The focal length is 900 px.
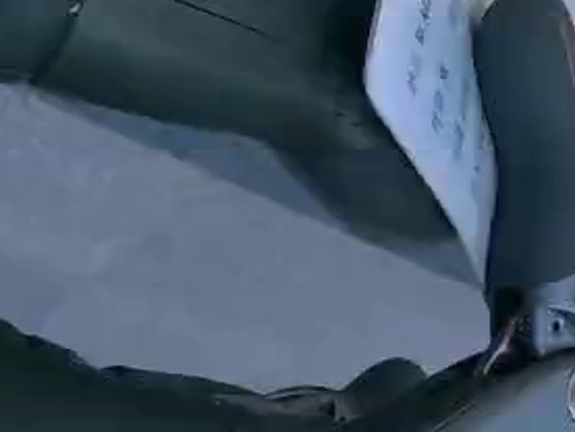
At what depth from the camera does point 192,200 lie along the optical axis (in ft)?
5.61

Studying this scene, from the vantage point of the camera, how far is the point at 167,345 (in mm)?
2215

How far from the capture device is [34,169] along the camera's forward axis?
168.2 centimetres

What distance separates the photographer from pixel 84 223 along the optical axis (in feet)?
5.95

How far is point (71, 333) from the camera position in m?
2.21

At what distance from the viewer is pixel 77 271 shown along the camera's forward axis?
77.38 inches

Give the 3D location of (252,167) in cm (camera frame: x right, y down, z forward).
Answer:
(-5.3, -8.4, 159.8)

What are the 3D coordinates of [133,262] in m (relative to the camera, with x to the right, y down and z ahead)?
(-0.294, 0.094, 1.914)

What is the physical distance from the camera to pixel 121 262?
1.92m

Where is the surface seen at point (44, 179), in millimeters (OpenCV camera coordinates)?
(-408, -63, 1704)

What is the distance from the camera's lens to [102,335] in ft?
7.21

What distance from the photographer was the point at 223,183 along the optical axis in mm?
1649
